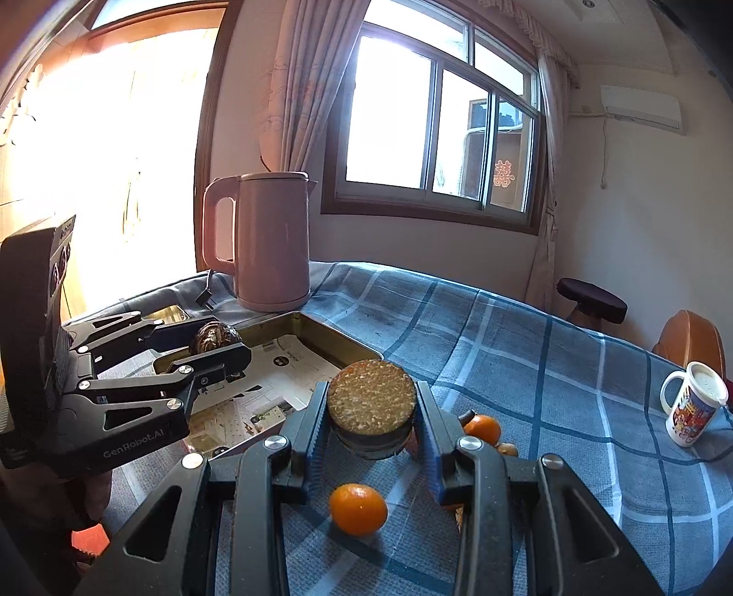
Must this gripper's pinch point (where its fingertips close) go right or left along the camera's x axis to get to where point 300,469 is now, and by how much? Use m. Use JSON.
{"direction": "left", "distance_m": 0.021}

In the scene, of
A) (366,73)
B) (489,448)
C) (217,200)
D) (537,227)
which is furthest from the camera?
(537,227)

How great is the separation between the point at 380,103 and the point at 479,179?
2.878 ft

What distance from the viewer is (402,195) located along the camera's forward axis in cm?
137.8

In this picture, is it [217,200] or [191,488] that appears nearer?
[191,488]

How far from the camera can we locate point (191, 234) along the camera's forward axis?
98.9 cm

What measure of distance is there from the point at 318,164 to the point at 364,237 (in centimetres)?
41.9

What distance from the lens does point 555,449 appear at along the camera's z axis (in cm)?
21.8

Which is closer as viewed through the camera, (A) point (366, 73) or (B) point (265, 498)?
(B) point (265, 498)

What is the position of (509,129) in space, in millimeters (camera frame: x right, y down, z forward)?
(1055, -1413, 1594)

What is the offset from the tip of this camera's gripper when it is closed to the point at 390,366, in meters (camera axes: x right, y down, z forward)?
(0.007, -0.016, -0.018)

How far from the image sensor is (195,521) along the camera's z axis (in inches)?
1.70

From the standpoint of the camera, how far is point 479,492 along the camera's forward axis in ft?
0.184

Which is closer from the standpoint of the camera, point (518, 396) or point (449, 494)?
point (449, 494)

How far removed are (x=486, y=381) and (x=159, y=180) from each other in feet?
4.501

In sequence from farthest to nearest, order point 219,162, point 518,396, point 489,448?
point 219,162 > point 518,396 > point 489,448

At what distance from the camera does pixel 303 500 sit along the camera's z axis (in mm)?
65

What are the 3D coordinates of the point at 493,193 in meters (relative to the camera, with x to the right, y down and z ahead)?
(0.901, -0.888, 1.774)

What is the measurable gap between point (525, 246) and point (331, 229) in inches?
64.66

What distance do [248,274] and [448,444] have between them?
1.424ft

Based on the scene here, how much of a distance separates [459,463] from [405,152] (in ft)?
5.121

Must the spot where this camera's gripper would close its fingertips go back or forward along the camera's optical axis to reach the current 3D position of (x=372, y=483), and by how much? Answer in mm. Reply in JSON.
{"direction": "forward", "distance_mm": 62}

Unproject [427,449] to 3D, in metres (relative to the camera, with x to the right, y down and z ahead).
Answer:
(0.018, 0.043, 0.083)

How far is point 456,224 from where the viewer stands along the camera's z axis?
61.26 inches

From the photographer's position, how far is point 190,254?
101.9cm

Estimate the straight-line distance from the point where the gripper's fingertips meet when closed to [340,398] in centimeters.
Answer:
3.0

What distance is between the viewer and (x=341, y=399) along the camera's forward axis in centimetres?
10.2
